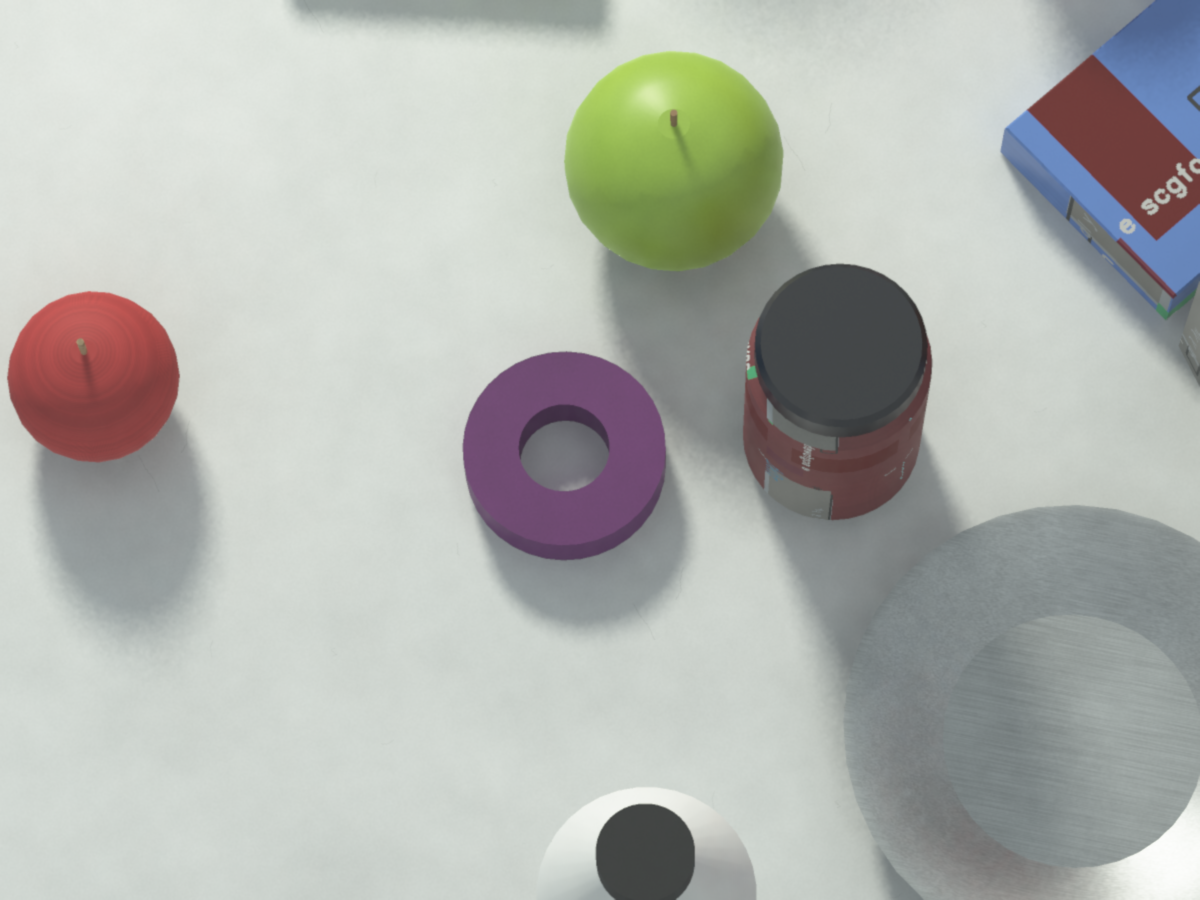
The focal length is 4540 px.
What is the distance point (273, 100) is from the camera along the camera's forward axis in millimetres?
1655

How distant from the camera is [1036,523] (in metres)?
1.58

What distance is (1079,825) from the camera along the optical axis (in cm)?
156.4

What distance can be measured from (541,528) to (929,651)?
14.2 centimetres

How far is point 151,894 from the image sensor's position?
156.6 centimetres

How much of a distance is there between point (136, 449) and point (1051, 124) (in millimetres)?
345

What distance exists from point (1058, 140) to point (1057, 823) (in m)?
0.24

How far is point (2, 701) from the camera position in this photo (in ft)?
5.21

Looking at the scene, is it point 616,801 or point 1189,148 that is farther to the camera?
point 1189,148

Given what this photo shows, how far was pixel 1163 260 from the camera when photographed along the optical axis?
1604 mm

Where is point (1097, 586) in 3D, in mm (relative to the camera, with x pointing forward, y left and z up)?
(1585, -174, -48)

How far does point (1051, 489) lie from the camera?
1605 mm

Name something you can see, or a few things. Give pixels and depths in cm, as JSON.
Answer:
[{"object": "jar", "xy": [836, 391], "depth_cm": 150.5}]

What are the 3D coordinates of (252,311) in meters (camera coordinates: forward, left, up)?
(1.630, 0.125, 0.050)

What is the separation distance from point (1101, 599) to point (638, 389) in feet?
0.58

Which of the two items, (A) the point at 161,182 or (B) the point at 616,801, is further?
(A) the point at 161,182

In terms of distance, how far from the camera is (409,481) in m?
1.61
